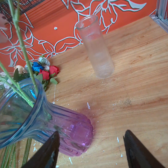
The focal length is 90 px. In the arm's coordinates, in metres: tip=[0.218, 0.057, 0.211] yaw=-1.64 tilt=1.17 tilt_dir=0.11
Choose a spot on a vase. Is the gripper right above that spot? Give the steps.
Vase: at (34, 116)
Spot straight below the gripper: (122, 149)
Offset right in the image ~ -0.072 m
Offset up in the image ~ 0.023 m
Image right, in the arm's axes = (cos(yaw), sin(yaw)) = (cos(-1.64), sin(-1.64)) = (-0.069, -0.998)
Image up, in the arm's axes = (-sin(yaw), cos(yaw)) = (0.998, -0.069)
Move = offset right * image right + offset up * image up = -0.072 * (-0.069, -0.998) + 0.023 * (0.998, -0.069) = (0.028, 0.070) m
New position = tip + move = (0.218, 0.057) + (0.028, 0.070) = (0.246, 0.127) m
Distance to move = sqrt(0.028**2 + 0.070**2) = 0.075 m
Lined up (within 0.02 m)? 0.075 >= 0.02, so no
